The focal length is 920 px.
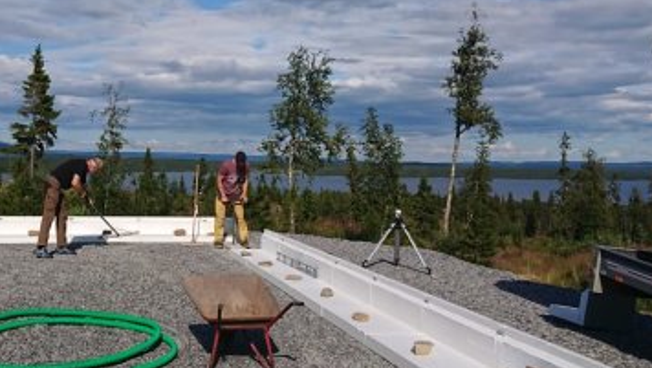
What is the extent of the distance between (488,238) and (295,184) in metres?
5.69

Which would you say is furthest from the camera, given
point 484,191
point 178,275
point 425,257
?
point 484,191

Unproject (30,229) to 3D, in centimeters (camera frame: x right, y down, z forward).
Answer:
(-574, 91, 1741)

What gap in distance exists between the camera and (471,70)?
26.3m

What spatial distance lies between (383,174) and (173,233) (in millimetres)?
12567

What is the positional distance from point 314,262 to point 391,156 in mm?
16935

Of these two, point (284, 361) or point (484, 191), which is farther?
point (484, 191)

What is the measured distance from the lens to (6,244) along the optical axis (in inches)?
629

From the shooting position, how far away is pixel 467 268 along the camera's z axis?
1492 cm

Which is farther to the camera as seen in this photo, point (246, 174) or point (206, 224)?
point (206, 224)

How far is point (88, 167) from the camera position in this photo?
13.6 m

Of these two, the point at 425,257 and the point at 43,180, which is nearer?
the point at 425,257

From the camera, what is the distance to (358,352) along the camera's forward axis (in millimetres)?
8862

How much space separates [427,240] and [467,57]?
616 centimetres

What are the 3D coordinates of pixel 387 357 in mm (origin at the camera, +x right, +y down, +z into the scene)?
(538, 1572, 8557)

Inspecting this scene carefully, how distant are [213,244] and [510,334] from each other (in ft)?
29.9

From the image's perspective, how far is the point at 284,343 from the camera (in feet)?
29.9

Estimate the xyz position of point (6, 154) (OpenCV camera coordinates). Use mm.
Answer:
(-13446, -1210, 37494)

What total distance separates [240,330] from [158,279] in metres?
4.31

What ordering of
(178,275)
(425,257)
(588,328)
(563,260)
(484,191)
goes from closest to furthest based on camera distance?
(588,328)
(178,275)
(425,257)
(563,260)
(484,191)

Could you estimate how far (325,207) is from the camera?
93.1 ft

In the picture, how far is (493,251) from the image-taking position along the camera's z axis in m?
20.8

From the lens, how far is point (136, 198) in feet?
78.3
